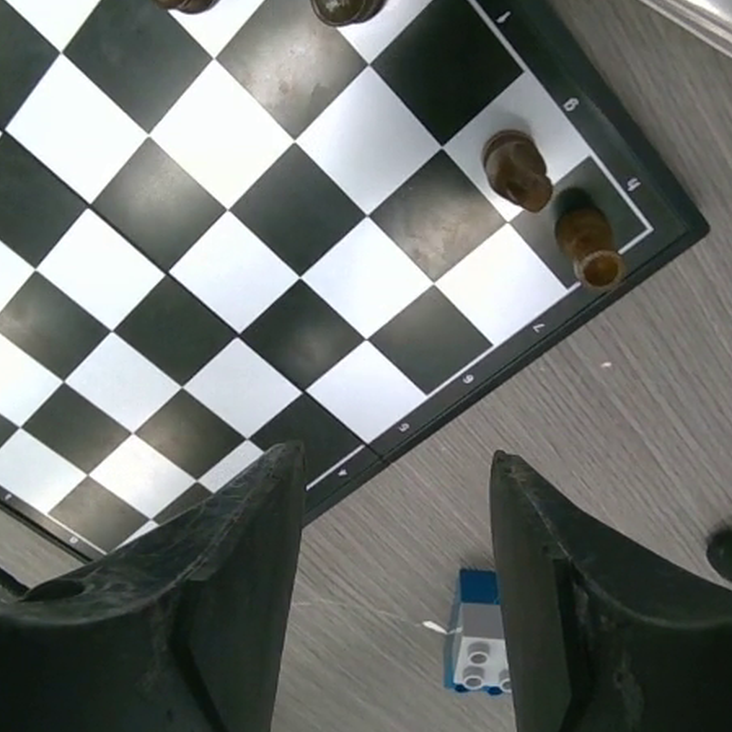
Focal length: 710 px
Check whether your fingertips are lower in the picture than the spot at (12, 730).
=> no
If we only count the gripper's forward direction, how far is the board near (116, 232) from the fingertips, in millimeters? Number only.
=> 103
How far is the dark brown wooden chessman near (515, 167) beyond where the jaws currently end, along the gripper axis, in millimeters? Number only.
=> 80
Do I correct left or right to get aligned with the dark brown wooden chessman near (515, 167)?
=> right
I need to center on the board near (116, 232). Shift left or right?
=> left
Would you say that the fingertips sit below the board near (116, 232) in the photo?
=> yes
